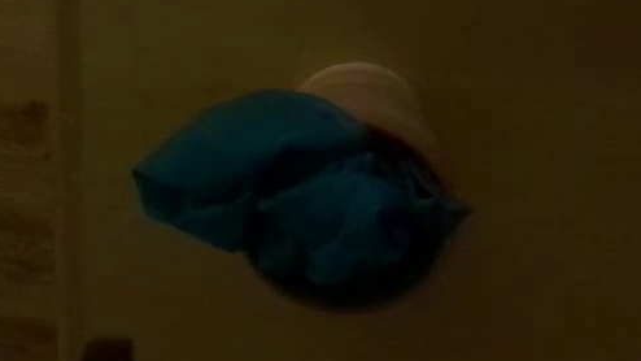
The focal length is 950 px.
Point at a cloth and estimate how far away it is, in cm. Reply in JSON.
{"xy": [304, 195], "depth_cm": 41.7}
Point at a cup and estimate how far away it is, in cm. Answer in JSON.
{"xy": [362, 88], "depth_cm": 49.0}
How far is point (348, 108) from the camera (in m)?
0.443
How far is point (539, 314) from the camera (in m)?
0.601
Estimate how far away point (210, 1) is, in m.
0.536
